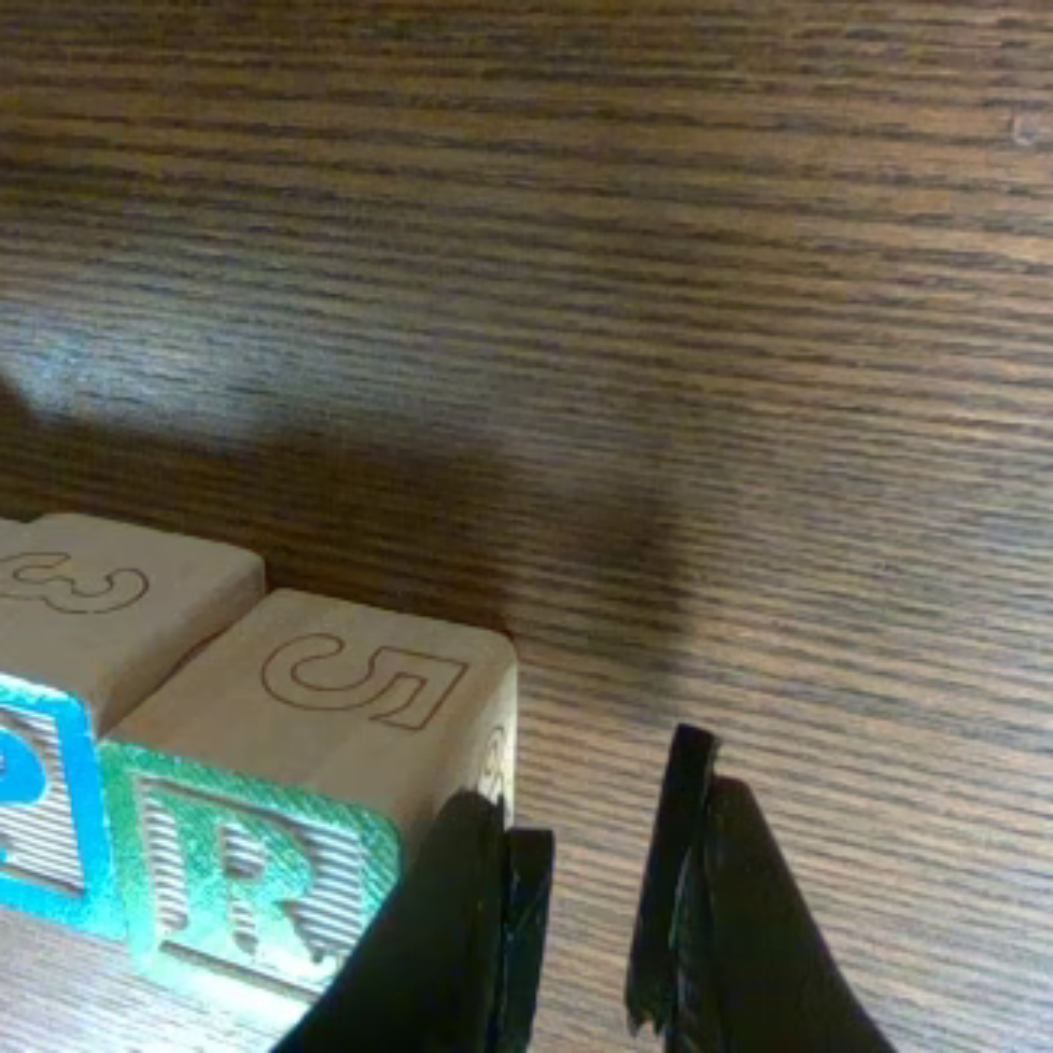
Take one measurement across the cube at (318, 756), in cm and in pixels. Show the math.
Real size ≈ 4.4 cm
Opposite edges: (133, 948), (445, 625)
Apparent size = √((445 − 133)² + (948 − 625)²) = 449 px
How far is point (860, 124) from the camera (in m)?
0.084
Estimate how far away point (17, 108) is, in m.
0.109
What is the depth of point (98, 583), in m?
0.111
